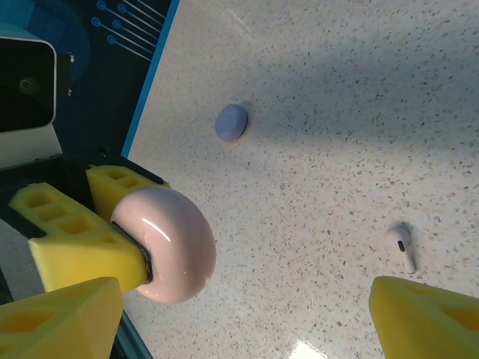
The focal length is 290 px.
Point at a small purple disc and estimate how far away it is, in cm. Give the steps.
Pixel: (231, 122)
Edges: (231, 104), (231, 141)
Span in pixels = 141 − 104 = 37 px
True span ≈ 4.9 cm
Depth = focal length × true span ÷ span in pixels = 290 × 4.9 ÷ 37 = 38.4 cm
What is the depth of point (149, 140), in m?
0.589
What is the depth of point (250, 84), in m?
0.392
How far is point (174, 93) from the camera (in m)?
0.557
